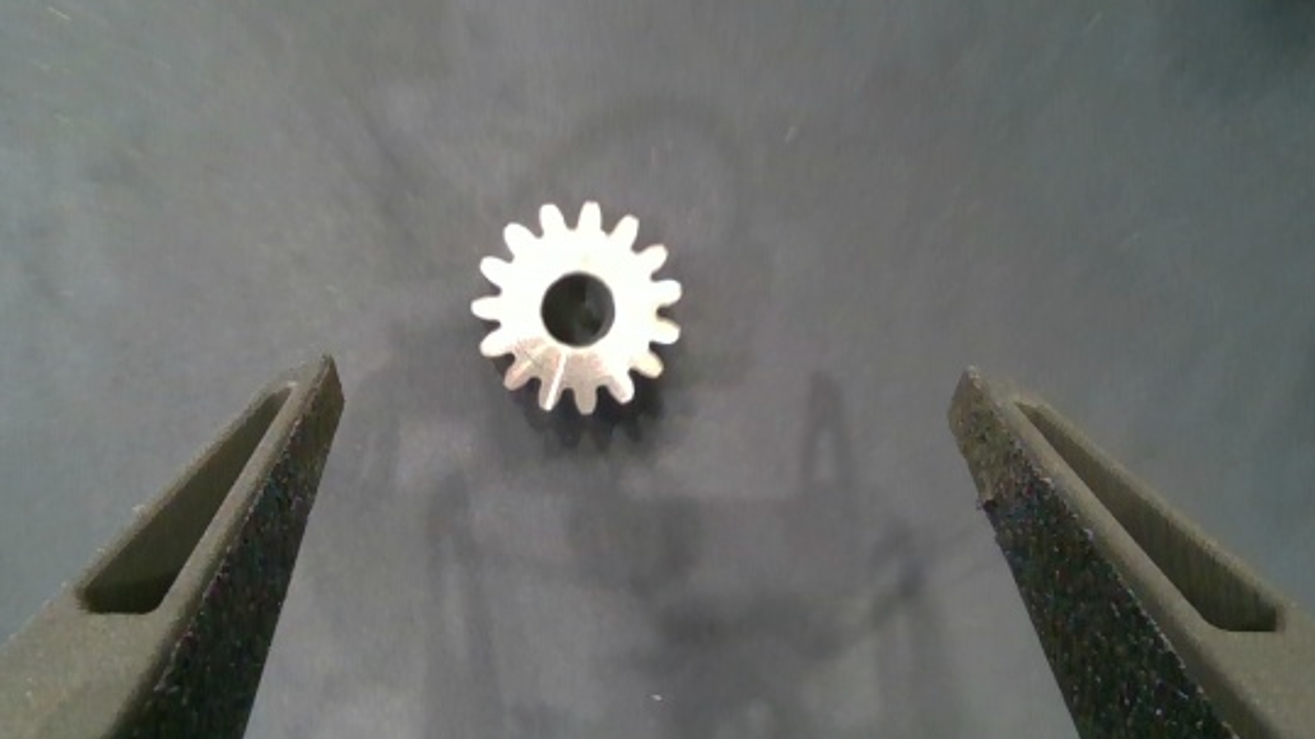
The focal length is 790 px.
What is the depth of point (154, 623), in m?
0.08
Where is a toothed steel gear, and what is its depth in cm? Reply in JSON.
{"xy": [576, 303], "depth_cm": 17.2}
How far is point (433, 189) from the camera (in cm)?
17.8
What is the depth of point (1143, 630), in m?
0.08
